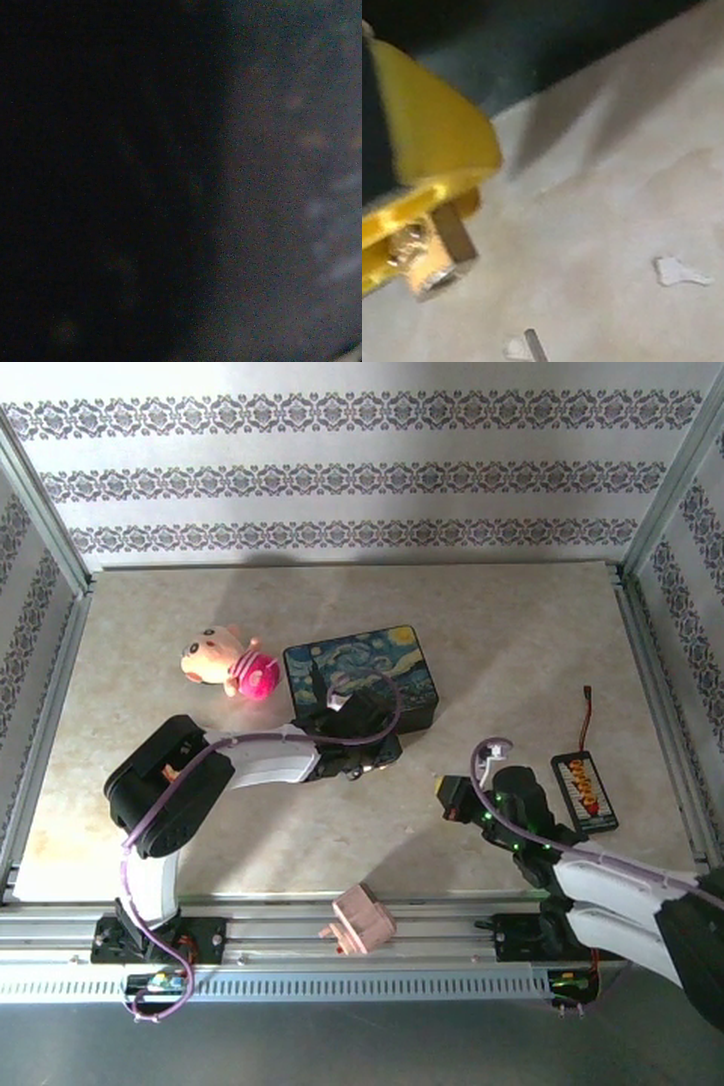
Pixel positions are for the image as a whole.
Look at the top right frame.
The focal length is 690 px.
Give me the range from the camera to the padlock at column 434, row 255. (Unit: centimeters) 16.4 cm
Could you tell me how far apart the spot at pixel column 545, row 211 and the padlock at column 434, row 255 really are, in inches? 1.7 in
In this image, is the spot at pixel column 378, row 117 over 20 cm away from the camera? No
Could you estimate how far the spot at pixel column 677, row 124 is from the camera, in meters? 0.173 m
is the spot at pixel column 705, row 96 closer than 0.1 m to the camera No
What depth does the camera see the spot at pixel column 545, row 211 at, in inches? 7.7 in
